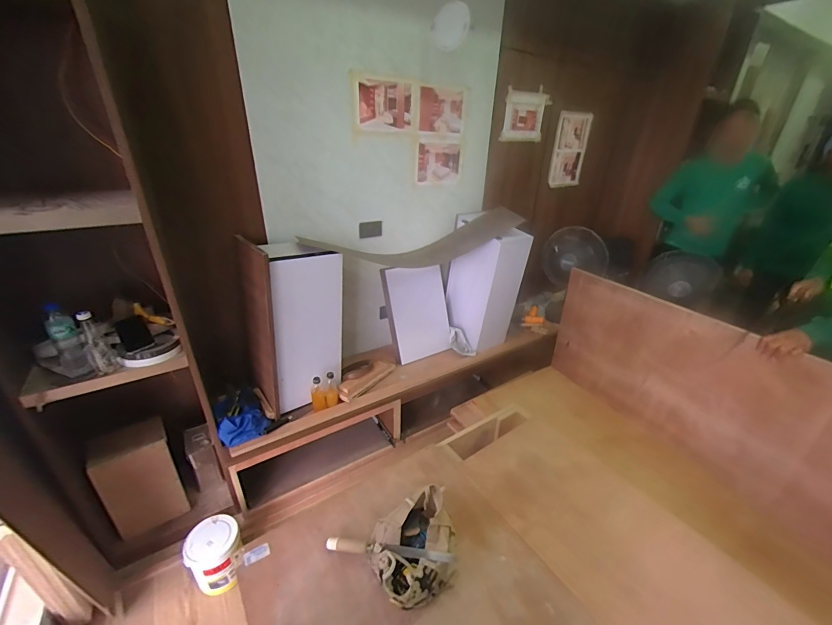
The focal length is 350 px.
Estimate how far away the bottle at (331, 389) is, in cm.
156.1
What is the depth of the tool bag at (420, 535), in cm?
78.5
